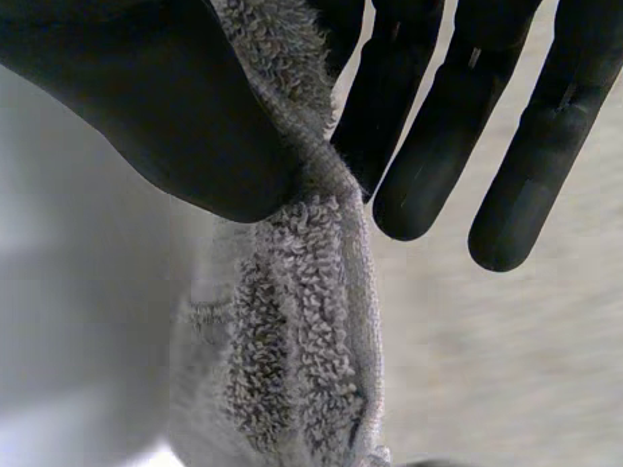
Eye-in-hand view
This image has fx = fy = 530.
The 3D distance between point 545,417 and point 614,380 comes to eight centimetres.
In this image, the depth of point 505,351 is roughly fifty-four centimetres.
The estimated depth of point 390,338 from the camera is fifty-seven centimetres.
